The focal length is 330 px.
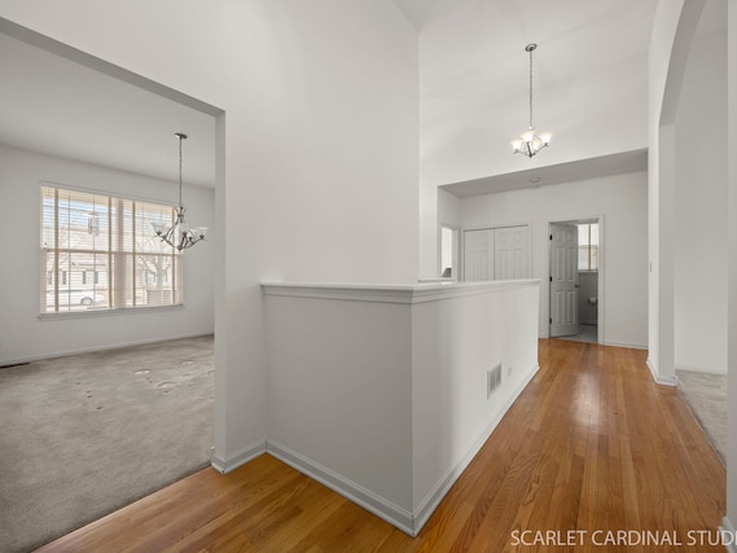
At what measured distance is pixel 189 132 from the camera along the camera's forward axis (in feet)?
12.9

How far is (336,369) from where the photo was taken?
1.68 meters

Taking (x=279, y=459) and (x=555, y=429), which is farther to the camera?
(x=555, y=429)

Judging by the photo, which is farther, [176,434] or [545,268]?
[545,268]

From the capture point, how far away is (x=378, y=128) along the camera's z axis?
3.11 m

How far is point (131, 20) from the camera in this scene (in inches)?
57.8

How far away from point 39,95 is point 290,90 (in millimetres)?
2739

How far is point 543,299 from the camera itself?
5685 mm

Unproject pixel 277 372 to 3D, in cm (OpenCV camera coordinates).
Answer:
(-55, 58, 198)

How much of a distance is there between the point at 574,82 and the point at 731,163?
4090 millimetres

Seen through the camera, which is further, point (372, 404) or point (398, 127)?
point (398, 127)

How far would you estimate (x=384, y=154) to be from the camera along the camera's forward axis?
3179 mm

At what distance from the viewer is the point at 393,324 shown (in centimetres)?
144

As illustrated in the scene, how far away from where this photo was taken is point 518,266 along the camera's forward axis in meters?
5.98

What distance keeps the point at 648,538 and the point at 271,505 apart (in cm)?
161

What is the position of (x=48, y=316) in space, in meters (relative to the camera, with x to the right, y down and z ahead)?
(-4.37, 0.55, 4.42)

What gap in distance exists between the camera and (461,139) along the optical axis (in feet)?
18.5

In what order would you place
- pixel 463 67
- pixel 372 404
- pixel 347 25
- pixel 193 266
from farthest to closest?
pixel 193 266 > pixel 463 67 > pixel 347 25 > pixel 372 404

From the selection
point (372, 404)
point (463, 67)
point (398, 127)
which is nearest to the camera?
point (372, 404)

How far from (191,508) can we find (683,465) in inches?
103

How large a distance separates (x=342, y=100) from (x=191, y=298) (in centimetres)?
489

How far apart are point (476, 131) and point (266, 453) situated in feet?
18.0

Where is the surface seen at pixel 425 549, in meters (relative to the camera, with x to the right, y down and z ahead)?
(0.22, 1.07, 1.30)
